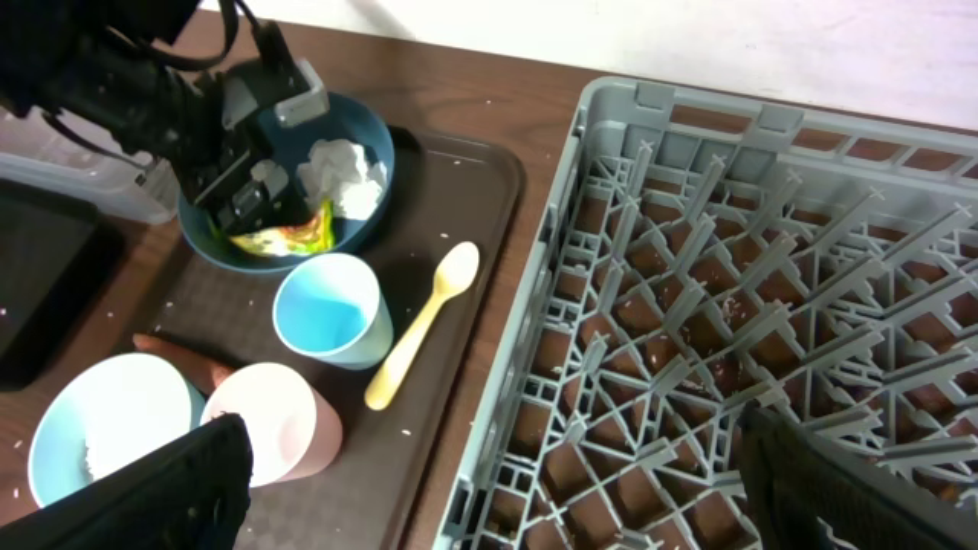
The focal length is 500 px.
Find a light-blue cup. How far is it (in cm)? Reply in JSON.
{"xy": [330, 315], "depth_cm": 39.2}
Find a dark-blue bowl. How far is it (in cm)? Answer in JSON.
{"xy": [352, 122], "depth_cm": 48.8}
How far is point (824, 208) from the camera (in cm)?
42.7
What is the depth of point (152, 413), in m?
0.395
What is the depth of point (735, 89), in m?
0.512
